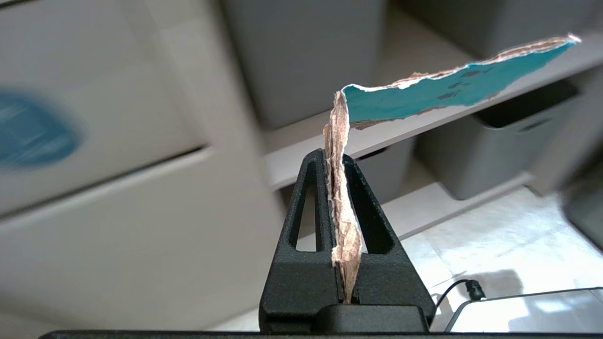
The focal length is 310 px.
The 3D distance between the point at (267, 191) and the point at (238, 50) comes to 0.221 m.
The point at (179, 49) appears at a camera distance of 0.294 m.
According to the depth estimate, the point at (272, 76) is 0.488 m from the camera.
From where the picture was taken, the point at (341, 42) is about 0.487 m away.
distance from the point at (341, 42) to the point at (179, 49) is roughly 0.279 m
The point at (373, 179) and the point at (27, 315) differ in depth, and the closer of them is the point at (27, 315).
